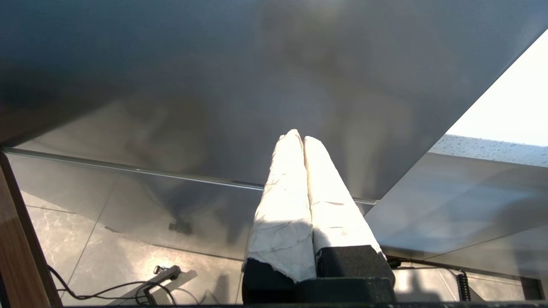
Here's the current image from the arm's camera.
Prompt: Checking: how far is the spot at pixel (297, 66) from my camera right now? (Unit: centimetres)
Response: Maybe 18.9 centimetres.

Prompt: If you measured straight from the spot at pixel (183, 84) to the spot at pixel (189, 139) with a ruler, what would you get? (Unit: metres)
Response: It's about 0.080 metres.

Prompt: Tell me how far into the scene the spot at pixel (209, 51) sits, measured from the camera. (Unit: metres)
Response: Maybe 0.188 metres.

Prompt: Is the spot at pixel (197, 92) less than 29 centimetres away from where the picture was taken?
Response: yes

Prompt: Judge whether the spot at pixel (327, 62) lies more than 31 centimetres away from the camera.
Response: no

